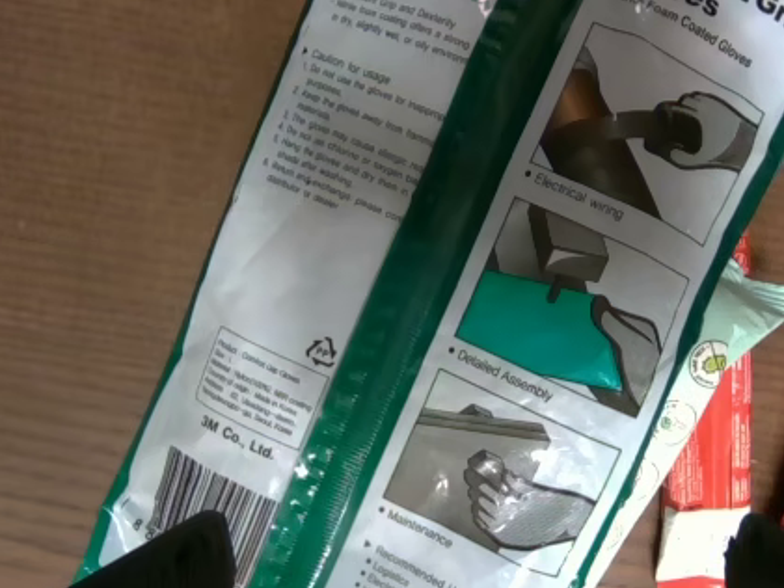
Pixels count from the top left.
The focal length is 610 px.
which way does the barcode at x=196, y=490 need to move to get to the bag at x=419, y=479? left or right?
=> right
Is 0.09 metres forward too short, in the sense that the gripper's fingertips would stop short of the bag at x=419, y=479?
=> No.
